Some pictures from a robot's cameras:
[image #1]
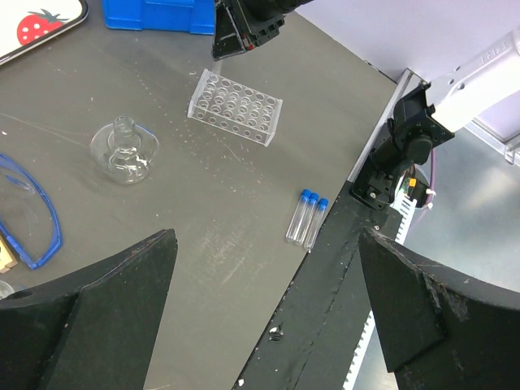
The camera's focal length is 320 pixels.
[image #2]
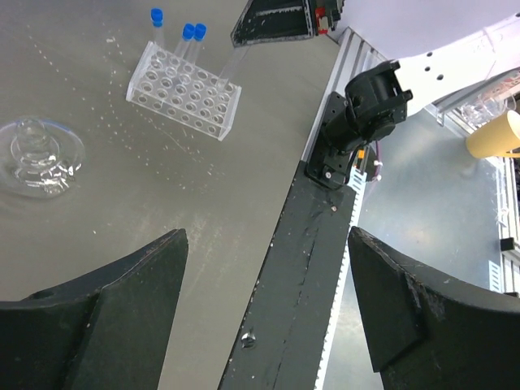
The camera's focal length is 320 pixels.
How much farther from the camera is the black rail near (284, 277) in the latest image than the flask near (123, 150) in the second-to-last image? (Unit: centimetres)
5.8
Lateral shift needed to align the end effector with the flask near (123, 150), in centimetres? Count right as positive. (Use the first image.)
-16.3
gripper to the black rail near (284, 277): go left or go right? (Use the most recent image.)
right
